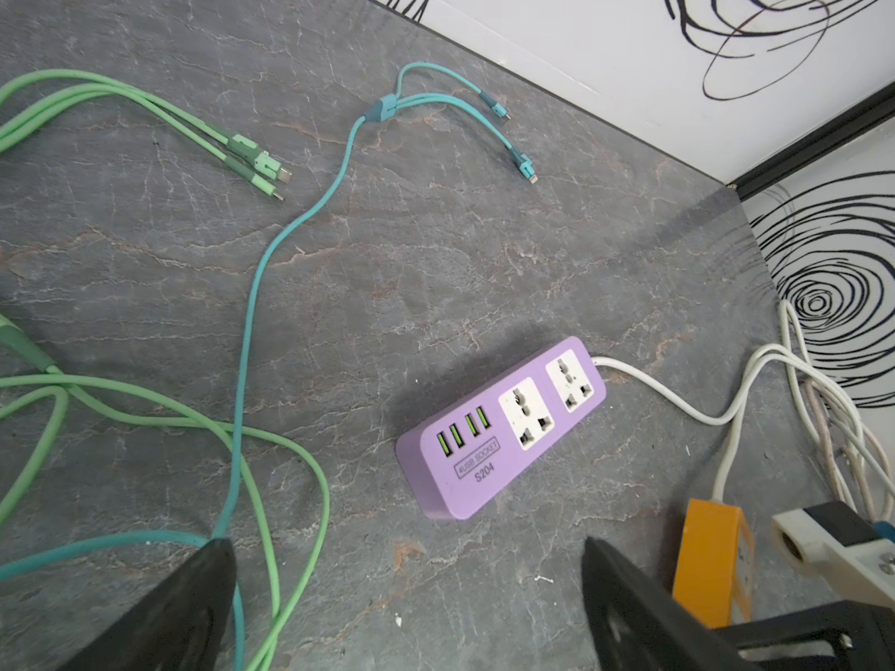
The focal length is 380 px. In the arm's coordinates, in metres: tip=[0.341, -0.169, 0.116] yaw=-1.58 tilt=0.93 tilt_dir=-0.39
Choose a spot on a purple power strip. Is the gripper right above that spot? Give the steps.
Purple power strip: pixel (503, 426)
Going straight down, the gripper lands at: (313, 532)
Gap right in the image: about 0.107 m
Gap up in the image: about 0.050 m
Image right, in the arm's axes = (cos(yaw), sin(yaw)) = (cos(-1.58), sin(-1.58)) = (-0.009, -1.000)
Image up, in the arm's axes = (-sin(yaw), cos(yaw)) = (1.000, -0.009)
Move = gap right * image right + gap up * image up = 0.107 * (-0.009, -1.000) + 0.050 * (1.000, -0.009) = (0.049, -0.107) m
New position = tip + move = (0.341, -0.169) + (0.049, -0.107) = (0.390, -0.276) m
Length of the move = sqrt(0.049^2 + (-0.107)^2) = 0.118 m
Lined up (within 0.02 m)? 0.118 >= 0.02, so no
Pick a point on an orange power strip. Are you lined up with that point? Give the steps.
Orange power strip: pixel (712, 557)
Going straight down, the gripper lands at: (313, 532)
Gap right in the image: about 0.271 m
Gap up in the image: about -0.025 m
Image right, in the arm's axes = (cos(yaw), sin(yaw)) = (cos(-1.58), sin(-1.58)) = (-0.009, -1.000)
Image up, in the arm's axes = (-sin(yaw), cos(yaw)) = (1.000, -0.009)
Move = gap right * image right + gap up * image up = 0.271 * (-0.009, -1.000) + (-0.025) * (1.000, -0.009) = (-0.027, -0.271) m
New position = tip + move = (0.341, -0.169) + (-0.027, -0.271) = (0.314, -0.440) m
Length of the move = sqrt((-0.027)^2 + (-0.271)^2) = 0.272 m
Lined up (within 0.02 m)? 0.272 >= 0.02, so no
